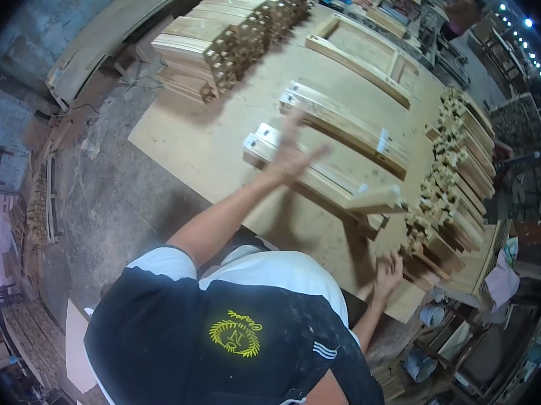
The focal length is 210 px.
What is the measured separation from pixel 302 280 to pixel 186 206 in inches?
49.03

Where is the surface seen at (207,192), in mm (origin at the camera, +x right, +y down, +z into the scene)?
(-178, -28, 576)

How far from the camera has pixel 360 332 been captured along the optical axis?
0.412 m

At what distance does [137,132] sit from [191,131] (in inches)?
8.62

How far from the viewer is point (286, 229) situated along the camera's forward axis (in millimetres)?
588

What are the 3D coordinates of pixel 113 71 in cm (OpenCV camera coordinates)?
(-165.5, -140.3, 138.8)

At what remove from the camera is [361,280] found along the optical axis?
0.571 m

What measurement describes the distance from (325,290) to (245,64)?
705 mm

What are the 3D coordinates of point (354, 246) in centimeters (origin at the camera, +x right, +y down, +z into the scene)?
(25.3, 13.3, 58.0)

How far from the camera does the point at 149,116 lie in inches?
23.64

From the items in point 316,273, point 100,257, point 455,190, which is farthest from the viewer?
point 100,257

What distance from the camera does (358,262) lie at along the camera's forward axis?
57.5 centimetres

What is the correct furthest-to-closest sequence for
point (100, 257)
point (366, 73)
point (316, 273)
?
point (100, 257)
point (366, 73)
point (316, 273)

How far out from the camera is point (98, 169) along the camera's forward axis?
1.363 m

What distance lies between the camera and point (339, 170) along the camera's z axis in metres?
0.571

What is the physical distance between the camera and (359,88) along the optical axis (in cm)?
63.1

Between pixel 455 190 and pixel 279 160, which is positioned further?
pixel 455 190

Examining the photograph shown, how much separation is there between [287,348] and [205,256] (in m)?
0.226

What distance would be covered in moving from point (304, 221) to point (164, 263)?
1.385ft

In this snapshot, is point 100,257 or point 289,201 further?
point 100,257

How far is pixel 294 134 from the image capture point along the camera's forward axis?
0.383 meters

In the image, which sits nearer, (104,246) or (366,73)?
(366,73)

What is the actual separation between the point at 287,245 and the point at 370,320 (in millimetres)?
317
